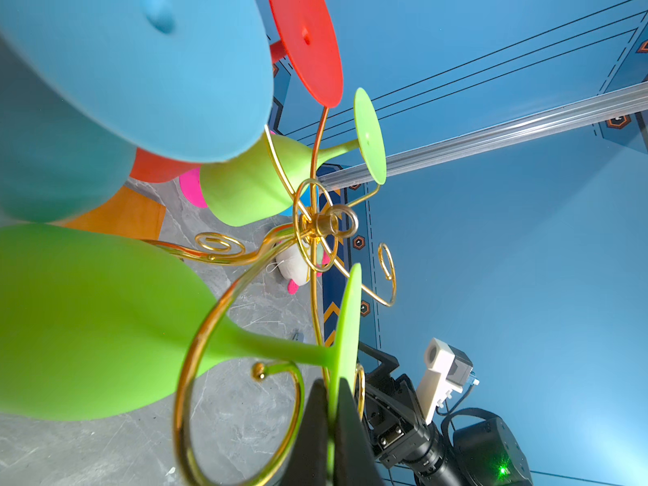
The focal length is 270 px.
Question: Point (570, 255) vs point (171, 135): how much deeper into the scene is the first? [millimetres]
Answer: Roughly 562 mm farther from the camera.

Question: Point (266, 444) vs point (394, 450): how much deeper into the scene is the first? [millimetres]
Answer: Roughly 255 mm farther from the camera.

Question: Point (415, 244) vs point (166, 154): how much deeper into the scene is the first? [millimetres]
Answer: Roughly 739 mm farther from the camera.

